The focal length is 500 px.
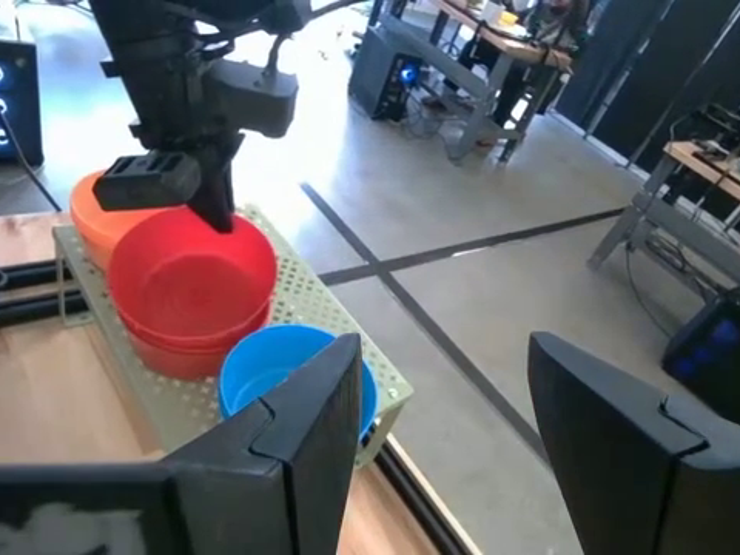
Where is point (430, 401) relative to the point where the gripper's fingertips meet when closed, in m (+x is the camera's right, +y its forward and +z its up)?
(0.209, 1.737, -0.440)

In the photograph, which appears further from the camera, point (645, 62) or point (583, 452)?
point (645, 62)

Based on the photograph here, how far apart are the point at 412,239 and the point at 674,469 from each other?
2617 mm

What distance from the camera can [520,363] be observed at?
85.87 inches

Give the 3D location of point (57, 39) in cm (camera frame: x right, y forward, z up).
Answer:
(-179.1, 300.6, 137.3)

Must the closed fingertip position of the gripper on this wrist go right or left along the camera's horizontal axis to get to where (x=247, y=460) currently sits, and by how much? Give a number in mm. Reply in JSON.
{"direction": "left", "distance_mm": 33}

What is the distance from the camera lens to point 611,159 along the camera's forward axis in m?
4.937

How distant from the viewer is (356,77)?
383.2 centimetres

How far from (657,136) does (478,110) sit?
87.25 inches

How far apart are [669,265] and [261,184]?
236.0 cm

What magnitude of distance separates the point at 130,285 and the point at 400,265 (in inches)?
80.41

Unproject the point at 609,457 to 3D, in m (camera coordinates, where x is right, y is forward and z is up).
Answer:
(0.036, 0.072, -0.027)

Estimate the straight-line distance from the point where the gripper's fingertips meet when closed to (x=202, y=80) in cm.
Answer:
29.7

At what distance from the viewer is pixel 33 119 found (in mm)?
2002

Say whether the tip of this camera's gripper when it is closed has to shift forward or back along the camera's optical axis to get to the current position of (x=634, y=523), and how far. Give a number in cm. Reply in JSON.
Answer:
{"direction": "back", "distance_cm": 4.2}

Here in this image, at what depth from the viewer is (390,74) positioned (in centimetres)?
357.1

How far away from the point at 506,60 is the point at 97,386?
11.011ft

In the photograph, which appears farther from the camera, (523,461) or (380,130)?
(380,130)

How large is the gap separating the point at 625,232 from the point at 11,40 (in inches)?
120.25

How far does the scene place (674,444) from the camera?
60 millimetres

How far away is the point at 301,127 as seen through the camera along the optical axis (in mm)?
3251

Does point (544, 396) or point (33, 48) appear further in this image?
point (33, 48)

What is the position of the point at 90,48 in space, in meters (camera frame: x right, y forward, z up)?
(-1.640, 3.059, 1.349)

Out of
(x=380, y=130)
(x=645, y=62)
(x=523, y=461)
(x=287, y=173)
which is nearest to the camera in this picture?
(x=523, y=461)

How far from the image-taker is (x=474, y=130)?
353.2 centimetres

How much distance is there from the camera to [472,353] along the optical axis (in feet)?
6.970

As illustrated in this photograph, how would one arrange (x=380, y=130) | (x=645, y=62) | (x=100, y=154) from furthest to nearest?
(x=645, y=62), (x=380, y=130), (x=100, y=154)
